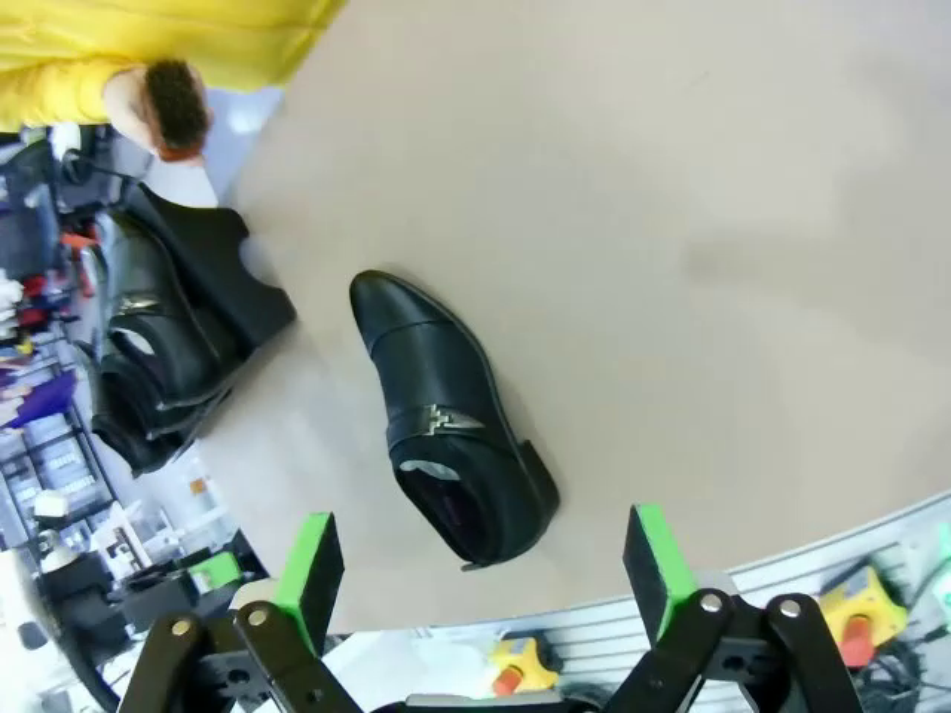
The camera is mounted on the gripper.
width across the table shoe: 10cm
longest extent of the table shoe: 27cm
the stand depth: 54cm
